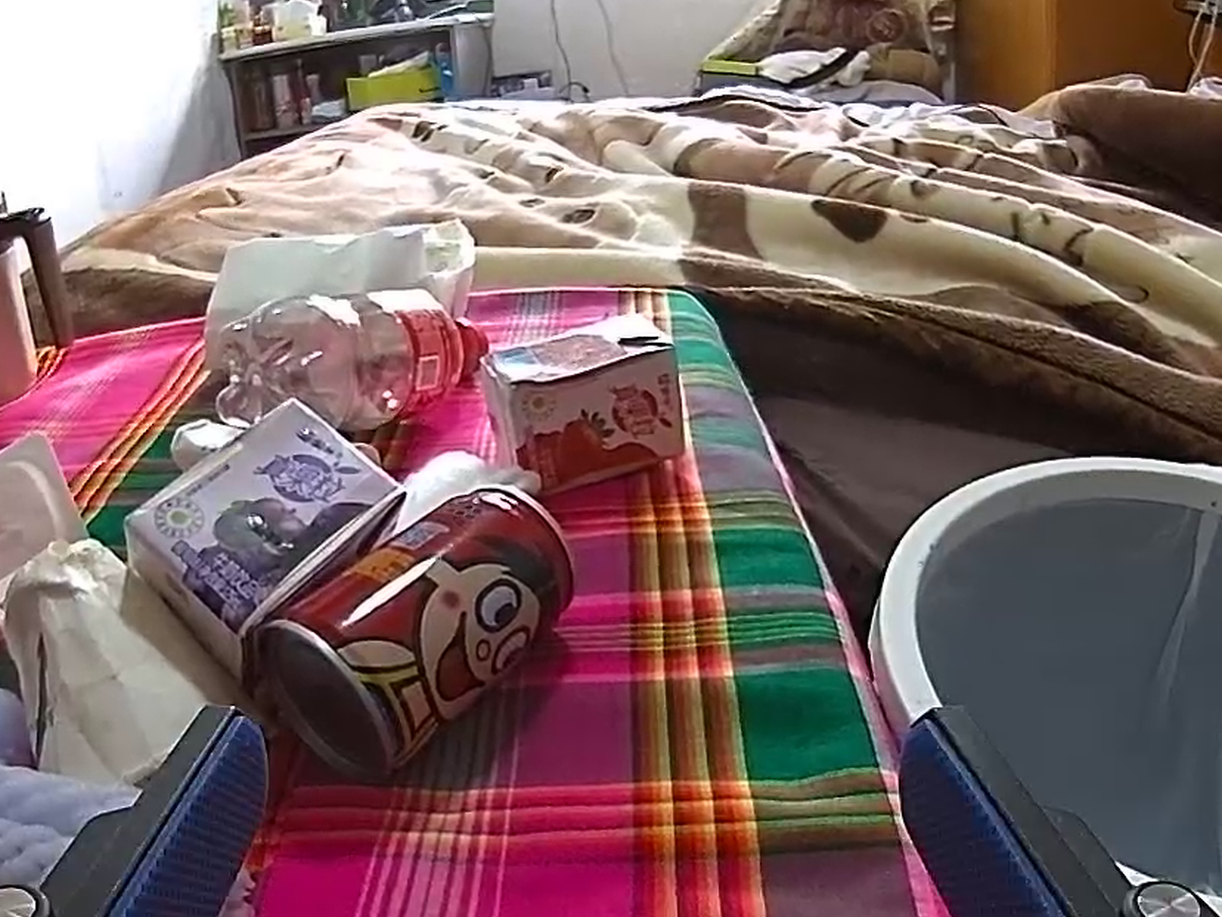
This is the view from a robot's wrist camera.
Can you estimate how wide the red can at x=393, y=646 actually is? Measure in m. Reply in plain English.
The red can at x=393, y=646 is roughly 0.048m across.

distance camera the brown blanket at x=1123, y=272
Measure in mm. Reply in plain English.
The distance between the lens and the brown blanket at x=1123, y=272 is 676mm.

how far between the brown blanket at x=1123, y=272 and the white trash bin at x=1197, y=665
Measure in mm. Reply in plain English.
Straight-line distance, the brown blanket at x=1123, y=272 to the white trash bin at x=1197, y=665: 482mm.

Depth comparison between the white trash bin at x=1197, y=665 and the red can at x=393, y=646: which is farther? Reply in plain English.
Between the red can at x=393, y=646 and the white trash bin at x=1197, y=665, the one that lies farther from the camera is the white trash bin.

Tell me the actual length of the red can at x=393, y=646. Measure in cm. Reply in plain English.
The estimate for the length of the red can at x=393, y=646 is 9.4cm.

